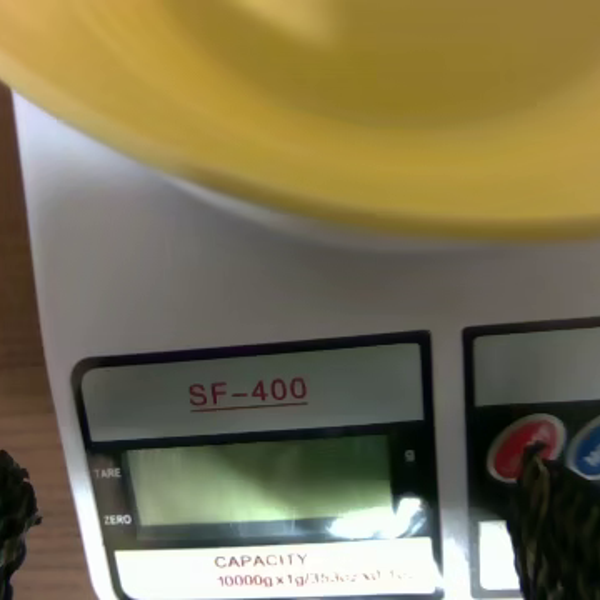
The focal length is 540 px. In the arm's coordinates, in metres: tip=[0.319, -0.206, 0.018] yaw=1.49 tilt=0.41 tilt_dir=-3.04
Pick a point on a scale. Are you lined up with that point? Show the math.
Scale: at (309, 390)
Spot straight below the gripper: (273, 473)
Offset right in the image ≈ 0.007 m
Offset up in the image ≈ 0.017 m
Image right, in the arm's axes = (cos(yaw), sin(yaw)) = (cos(1.49), sin(1.49)) = (0.081, 0.997)
Image up, in the arm's axes = (-sin(yaw), cos(yaw)) = (-0.997, 0.081)
Move = offset right * image right + offset up * image up = 0.007 * (0.081, 0.997) + 0.017 * (-0.997, 0.081) = (-0.016, 0.008) m
Target = tip + move = (0.319, -0.206) + (-0.016, 0.008) = (0.303, -0.198) m
Length of the move = sqrt((-0.016)^2 + 0.008^2) = 0.018 m
Lined up (within 0.02 m)? 0.018 < 0.02, so yes
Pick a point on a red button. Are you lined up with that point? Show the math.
Red button: at (539, 427)
Spot straight below the gripper: (273, 473)
Offset right in the image ≈ 0.048 m
Offset up in the image ≈ 0.011 m
Image right, in the arm's axes = (cos(yaw), sin(yaw)) = (cos(1.49), sin(1.49)) = (0.081, 0.997)
Image up, in the arm's axes = (-sin(yaw), cos(yaw)) = (-0.997, 0.081)
Move = offset right * image right + offset up * image up = 0.048 * (0.081, 0.997) + 0.011 * (-0.997, 0.081) = (-0.007, 0.049) m
Target = tip + move = (0.319, -0.206) + (-0.007, 0.049) = (0.312, -0.157) m
Length of the move = sqrt((-0.007)^2 + 0.049^2) = 0.049 m
Lined up (within 0.02 m)? 0.049 >= 0.02, so no
